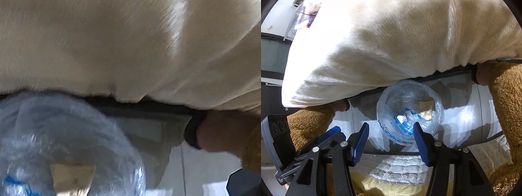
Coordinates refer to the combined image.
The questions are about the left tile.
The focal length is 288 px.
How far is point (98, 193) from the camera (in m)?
0.47
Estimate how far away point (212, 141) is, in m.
0.53
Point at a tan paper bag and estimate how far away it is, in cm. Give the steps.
Position in the image: (71, 185)
Endpoints: (53, 189), (89, 191)
Apparent size = sqrt((89 - 53)**2 + (191 - 189)**2) = 36 px
Actual size ~ 6.0 cm
Distance from the camera = focal length * actual size / apparent size = 288 * 6.0 / 36 = 48.0 cm
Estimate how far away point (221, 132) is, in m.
0.51
